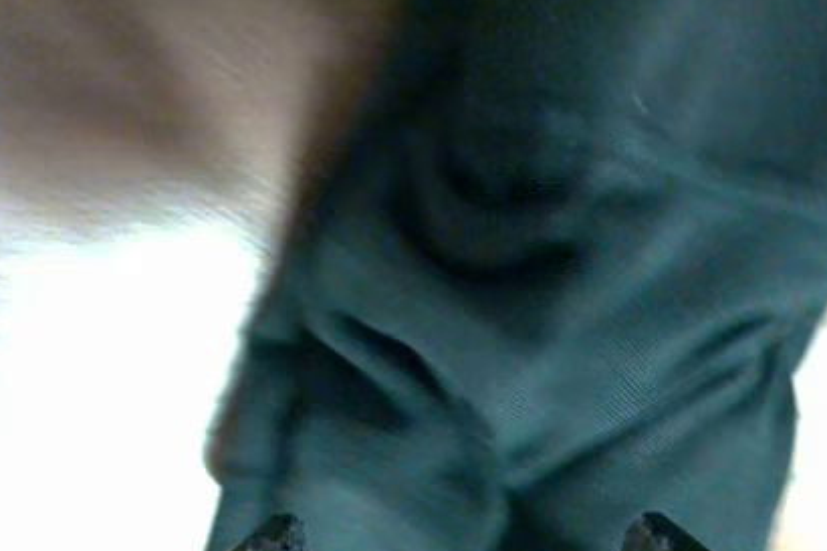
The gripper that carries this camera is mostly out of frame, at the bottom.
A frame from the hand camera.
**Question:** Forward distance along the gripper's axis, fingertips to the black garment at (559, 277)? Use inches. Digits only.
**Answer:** 2.4

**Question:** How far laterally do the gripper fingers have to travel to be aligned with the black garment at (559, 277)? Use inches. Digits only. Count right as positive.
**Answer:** 0.8

